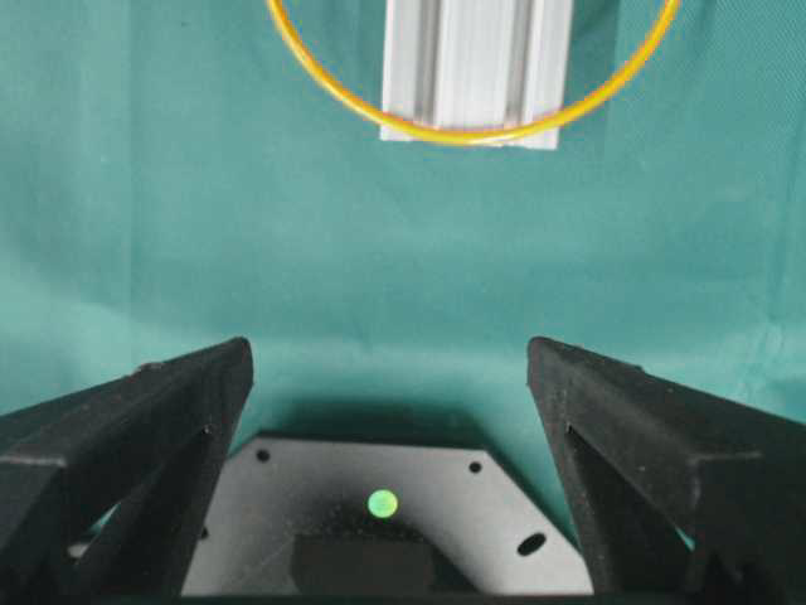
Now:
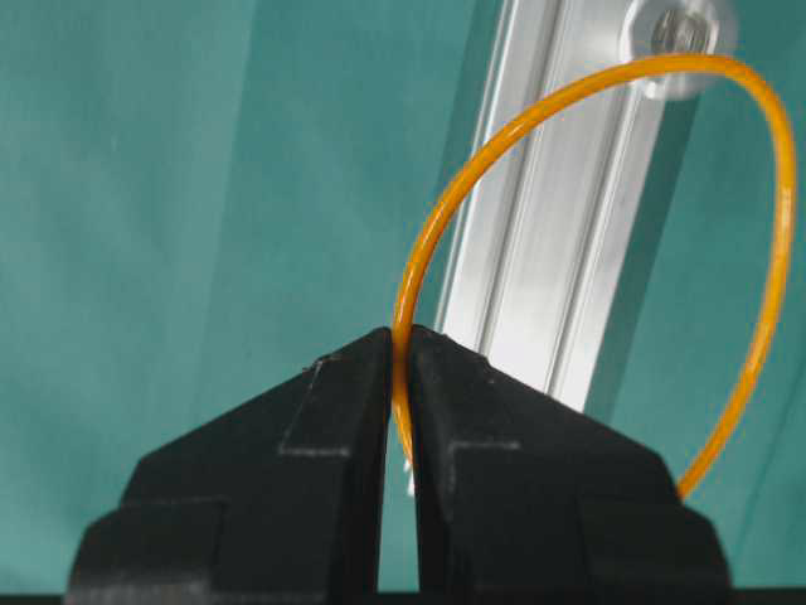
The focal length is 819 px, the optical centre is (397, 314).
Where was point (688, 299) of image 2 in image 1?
out of view
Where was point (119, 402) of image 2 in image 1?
[58, 110]
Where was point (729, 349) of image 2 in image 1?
out of view
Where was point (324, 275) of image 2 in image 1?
out of view
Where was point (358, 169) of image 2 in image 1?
out of view
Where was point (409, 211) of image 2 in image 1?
out of view
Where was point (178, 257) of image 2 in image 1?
out of view
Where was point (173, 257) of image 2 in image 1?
out of view
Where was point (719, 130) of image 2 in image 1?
out of view
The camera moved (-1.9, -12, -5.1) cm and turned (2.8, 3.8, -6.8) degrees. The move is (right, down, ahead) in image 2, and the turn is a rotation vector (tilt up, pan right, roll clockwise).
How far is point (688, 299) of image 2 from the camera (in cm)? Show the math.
In image 1: out of view, so can't triangulate
Depth by eye ≈ 35.3 cm
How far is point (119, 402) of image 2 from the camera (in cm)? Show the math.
In image 1: (58, 110)
Lens distortion: small
With the camera's turn undone = (58, 110) rotated by (-2.8, -3.8, 6.8) degrees = (22, 104)
Parallax in y = 104 - 402 = -298 px
Pixels from centre = 104 - 314 = -210 px
Depth = (focal length × move down - pixels from centre × move ahead) / parallax = (819 × (-12) - (-210) × (-5.1)) / (-298) = (-9828 - 1071) / (-298) = -10899 / (-298) = 36.6 cm
